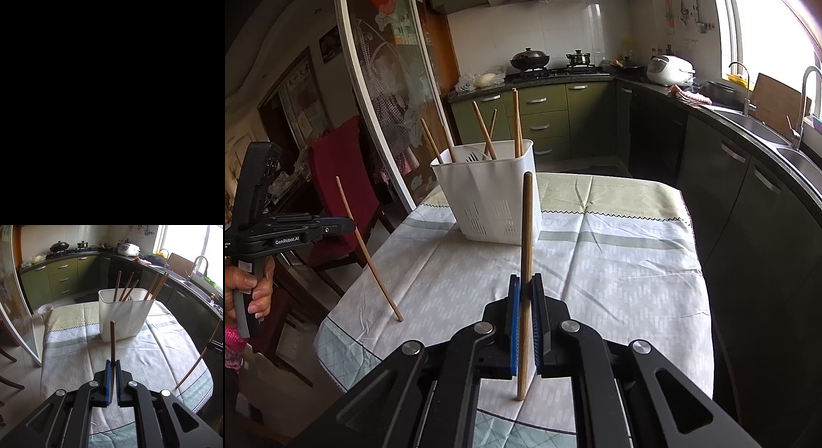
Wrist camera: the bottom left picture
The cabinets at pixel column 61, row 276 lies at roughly 1.257 meters from the camera.
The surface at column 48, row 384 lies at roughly 0.231 meters from the camera.
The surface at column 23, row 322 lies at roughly 0.810 meters from the camera.
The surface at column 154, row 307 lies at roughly 0.506 meters from the camera.
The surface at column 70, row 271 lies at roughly 1.273 meters from the camera.
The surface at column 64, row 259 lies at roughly 1.076 meters from the camera.
